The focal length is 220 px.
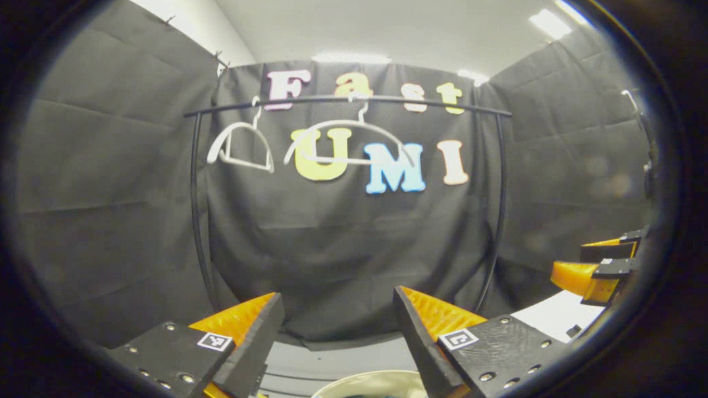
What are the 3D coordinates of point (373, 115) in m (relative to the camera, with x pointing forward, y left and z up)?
(1.089, -0.114, 0.515)

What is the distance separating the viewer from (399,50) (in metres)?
2.033

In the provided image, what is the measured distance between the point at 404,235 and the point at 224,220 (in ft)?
3.146

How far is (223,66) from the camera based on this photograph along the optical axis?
105.7 cm

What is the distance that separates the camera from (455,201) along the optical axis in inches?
44.62

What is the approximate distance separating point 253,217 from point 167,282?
1.980ft

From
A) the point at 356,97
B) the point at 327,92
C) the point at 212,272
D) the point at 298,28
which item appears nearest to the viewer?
the point at 356,97

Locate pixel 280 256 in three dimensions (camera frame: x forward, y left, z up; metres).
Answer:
(1.018, 0.367, -0.335)

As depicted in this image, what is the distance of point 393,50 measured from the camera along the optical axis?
6.807ft

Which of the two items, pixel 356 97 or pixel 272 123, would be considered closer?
pixel 356 97

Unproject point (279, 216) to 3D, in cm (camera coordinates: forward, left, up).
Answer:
(102.9, 36.8, -10.2)

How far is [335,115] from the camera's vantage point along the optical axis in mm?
1139

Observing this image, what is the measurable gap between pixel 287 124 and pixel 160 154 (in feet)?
2.333

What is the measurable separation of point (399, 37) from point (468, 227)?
2.372 metres

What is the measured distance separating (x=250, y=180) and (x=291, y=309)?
2.745 feet

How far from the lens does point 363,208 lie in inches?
43.29

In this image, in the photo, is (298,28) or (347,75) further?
(298,28)

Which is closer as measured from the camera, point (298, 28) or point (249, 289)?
point (249, 289)

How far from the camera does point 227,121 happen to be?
3.328 ft

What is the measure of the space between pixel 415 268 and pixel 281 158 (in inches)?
38.89

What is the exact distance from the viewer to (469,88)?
1096 mm

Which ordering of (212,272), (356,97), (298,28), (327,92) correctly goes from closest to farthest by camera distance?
(356,97) < (212,272) < (327,92) < (298,28)

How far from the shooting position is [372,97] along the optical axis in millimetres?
469
